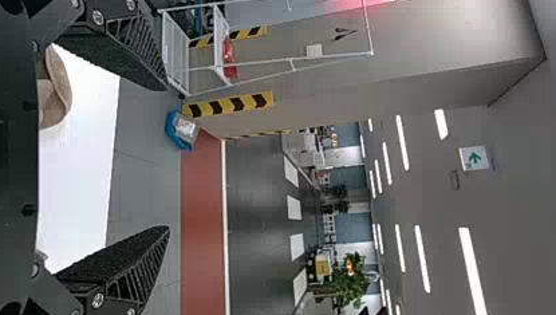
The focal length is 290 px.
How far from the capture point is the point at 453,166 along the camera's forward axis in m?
3.70

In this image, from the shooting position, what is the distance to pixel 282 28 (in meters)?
2.45

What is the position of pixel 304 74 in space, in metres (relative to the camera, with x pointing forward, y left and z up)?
(2.298, -0.212, 0.658)

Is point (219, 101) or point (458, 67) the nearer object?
point (458, 67)

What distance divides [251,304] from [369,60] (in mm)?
3103

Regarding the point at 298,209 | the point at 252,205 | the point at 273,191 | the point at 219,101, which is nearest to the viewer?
the point at 219,101

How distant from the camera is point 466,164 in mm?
2739

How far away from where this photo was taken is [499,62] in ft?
6.49

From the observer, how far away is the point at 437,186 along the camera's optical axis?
4.41 meters

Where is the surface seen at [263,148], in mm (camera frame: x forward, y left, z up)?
(5132, 258, 166)

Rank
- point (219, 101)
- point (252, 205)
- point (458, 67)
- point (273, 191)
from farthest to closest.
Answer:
1. point (273, 191)
2. point (252, 205)
3. point (219, 101)
4. point (458, 67)

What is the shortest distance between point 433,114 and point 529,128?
2.17m

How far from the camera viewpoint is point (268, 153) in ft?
17.97

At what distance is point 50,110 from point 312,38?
219.9 cm

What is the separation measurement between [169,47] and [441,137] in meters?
3.52

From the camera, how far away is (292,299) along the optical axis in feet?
19.78

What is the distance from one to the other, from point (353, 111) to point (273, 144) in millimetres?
3461

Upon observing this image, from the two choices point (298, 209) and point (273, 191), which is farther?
point (298, 209)

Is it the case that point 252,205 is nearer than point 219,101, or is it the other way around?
point 219,101

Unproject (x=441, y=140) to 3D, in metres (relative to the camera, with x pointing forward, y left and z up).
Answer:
(3.996, -2.274, 0.243)

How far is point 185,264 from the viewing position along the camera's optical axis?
7.418ft

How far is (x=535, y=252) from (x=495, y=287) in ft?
3.04

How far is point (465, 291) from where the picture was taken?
12.278 feet
